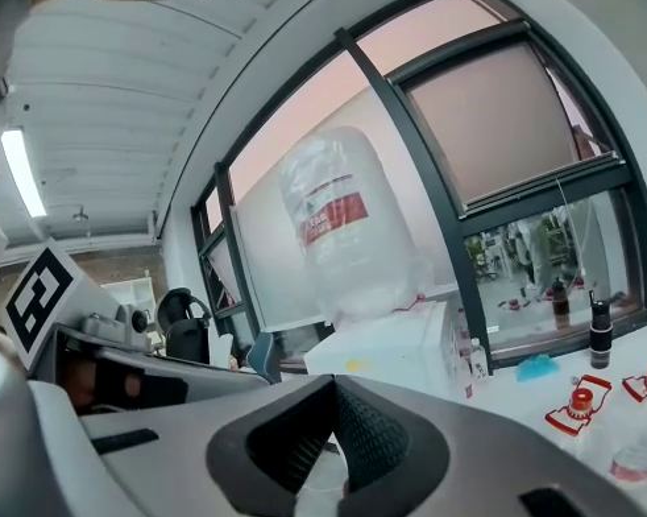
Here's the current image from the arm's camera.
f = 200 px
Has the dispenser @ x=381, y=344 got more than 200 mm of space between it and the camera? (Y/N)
Y
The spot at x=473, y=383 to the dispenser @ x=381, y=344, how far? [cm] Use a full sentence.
Measured point to point, the spot at x=473, y=383 and the dispenser @ x=381, y=344 are 68.1 cm apart.
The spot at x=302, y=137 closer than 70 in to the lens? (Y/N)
Y
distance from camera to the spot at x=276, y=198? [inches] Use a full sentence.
The range from the camera to the spot at x=276, y=198 is 63.1 in.
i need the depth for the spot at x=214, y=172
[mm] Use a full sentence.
From the lens, the spot at x=214, y=172 is about 2152 mm away.
